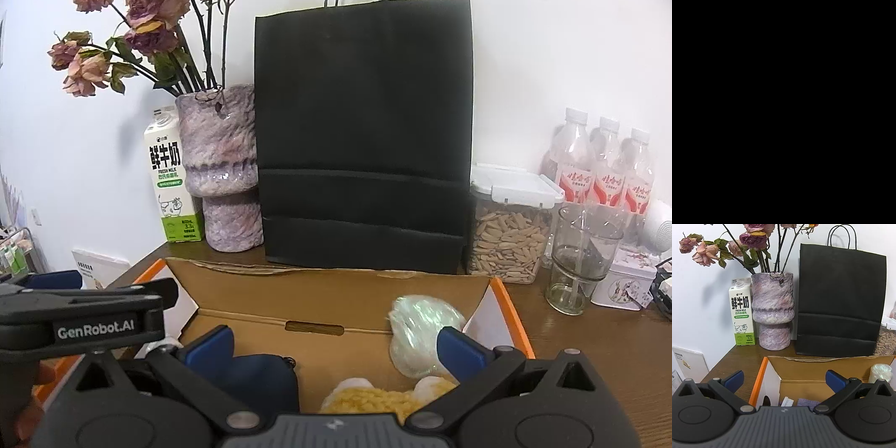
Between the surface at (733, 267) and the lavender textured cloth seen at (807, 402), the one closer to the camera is the lavender textured cloth seen at (807, 402).
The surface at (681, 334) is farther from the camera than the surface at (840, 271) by 15 in.
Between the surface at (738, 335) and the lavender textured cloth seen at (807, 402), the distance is 13 in.
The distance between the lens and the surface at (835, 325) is 14 in.
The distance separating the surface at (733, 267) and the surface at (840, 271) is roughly 16 in.
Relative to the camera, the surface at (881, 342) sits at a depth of 13 in.
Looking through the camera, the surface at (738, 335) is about 17 in away.
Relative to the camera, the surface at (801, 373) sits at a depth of 11 in.
